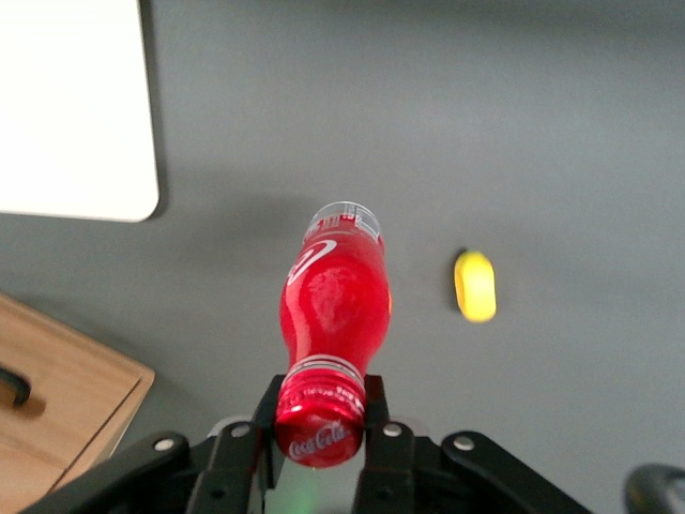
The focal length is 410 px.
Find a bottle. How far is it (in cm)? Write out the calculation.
Location: (336, 304)
Opposite edges: (280, 326), (381, 343)
Size in pixels = sqrt((381 - 280)^2 + (343 - 326)^2) = 102 px
Real size ≈ 4.0 cm
Distance from the camera = focal length * real size / size in pixels = 410 * 4.0 / 102 = 16.1 cm
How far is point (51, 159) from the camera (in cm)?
46.9
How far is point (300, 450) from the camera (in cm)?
11.7
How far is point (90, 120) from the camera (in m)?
0.452
